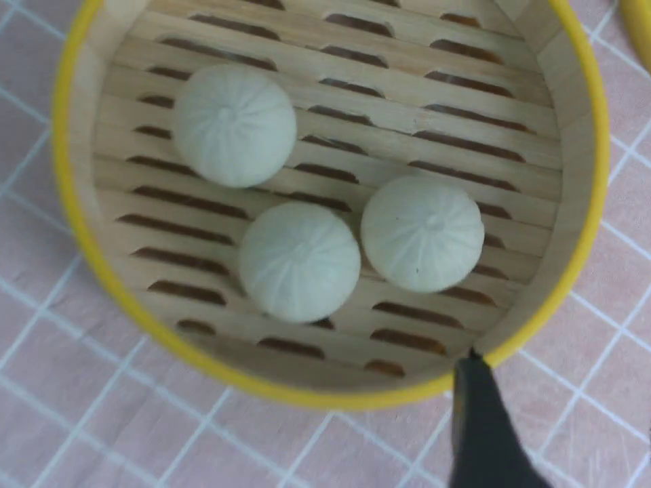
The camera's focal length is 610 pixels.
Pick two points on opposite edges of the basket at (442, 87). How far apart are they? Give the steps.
Real size ≈ 21.5 cm
Edge pixels: (64, 204), (601, 204)
Size in pixels = 601 - 64 = 537 px
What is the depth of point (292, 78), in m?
0.275
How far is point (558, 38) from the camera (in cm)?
25.7
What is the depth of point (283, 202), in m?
0.270
